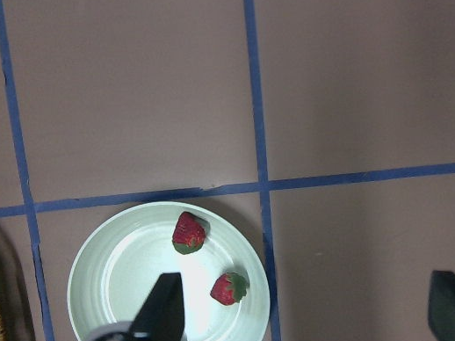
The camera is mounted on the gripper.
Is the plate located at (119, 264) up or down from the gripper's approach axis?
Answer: down
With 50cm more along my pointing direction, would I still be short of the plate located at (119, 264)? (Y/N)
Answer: N
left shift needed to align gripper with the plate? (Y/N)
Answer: Y
